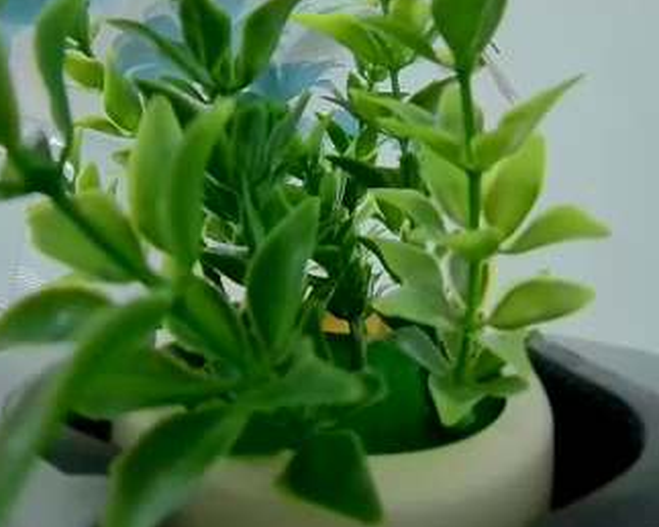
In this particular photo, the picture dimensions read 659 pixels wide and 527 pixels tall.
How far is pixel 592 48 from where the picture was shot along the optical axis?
522 mm

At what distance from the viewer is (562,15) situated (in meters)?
0.56

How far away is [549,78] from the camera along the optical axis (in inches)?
24.74

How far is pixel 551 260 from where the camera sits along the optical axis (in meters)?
0.67

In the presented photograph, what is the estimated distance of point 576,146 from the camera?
60.5 cm

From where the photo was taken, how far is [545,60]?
626mm

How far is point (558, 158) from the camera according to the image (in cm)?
64.5
